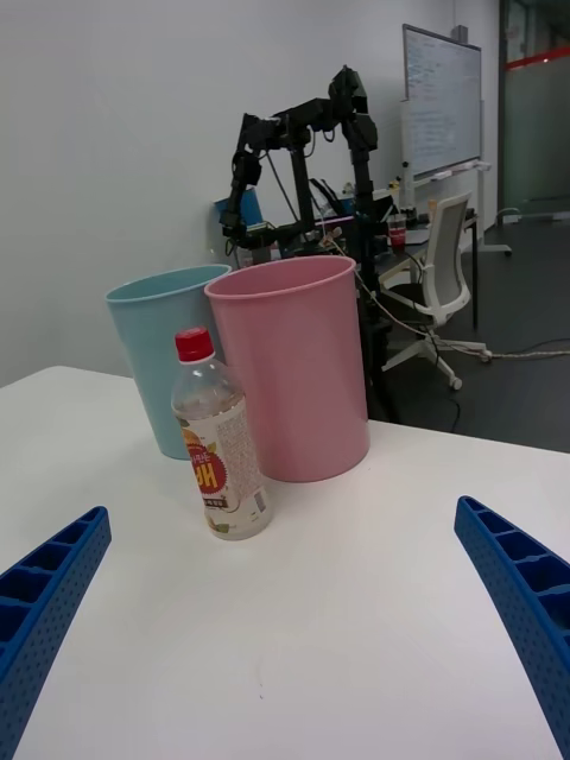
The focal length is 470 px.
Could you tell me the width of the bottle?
Maybe 2.2 in.
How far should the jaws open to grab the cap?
Looks like 1.2 in.
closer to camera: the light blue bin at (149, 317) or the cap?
Pretty sure it's the cap.
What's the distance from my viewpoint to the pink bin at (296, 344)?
Somewhere near 17.9 in.
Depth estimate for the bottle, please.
16.0 in, roughly.
